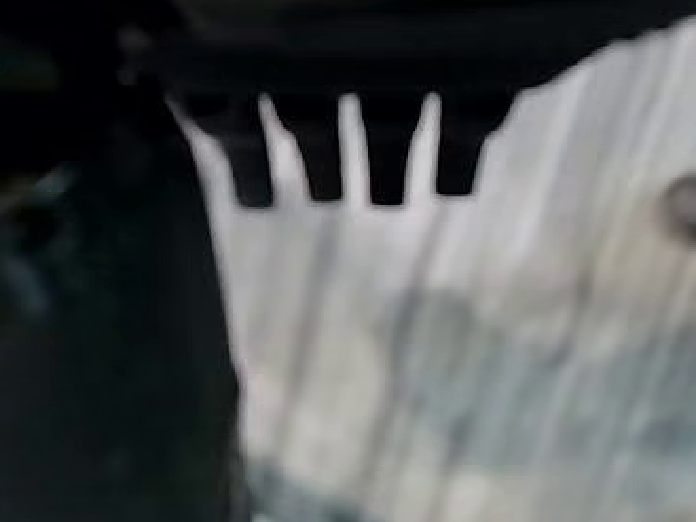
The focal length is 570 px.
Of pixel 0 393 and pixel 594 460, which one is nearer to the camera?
pixel 0 393

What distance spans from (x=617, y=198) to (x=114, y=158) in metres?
0.547

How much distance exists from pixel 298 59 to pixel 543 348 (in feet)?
1.814

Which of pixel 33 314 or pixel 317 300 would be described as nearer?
pixel 33 314

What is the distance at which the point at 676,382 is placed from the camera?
0.539m

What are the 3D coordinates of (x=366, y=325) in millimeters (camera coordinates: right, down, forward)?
(21, 71, 640)

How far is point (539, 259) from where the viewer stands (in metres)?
0.565

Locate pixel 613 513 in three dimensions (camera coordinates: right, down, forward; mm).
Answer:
(263, 248, 574)

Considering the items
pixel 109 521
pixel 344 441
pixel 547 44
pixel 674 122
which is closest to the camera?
pixel 547 44

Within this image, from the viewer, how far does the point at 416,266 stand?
61.1 cm

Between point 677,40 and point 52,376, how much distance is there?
58.2 cm

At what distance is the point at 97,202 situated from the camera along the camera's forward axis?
0.237 feet

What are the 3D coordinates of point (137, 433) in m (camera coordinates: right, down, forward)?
(-0.031, 0.026, 0.091)

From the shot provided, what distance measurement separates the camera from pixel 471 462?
598 millimetres

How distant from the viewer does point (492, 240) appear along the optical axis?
0.579 m

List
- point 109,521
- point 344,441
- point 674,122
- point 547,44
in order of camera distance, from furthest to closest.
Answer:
point 344,441 > point 674,122 > point 109,521 > point 547,44

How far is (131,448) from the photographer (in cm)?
9.2

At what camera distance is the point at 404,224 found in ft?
1.998

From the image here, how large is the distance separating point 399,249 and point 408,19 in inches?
21.77

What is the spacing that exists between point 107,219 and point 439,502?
604 millimetres

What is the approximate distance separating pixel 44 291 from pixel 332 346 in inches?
23.03

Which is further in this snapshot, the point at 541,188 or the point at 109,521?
the point at 541,188

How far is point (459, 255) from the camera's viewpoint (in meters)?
0.593
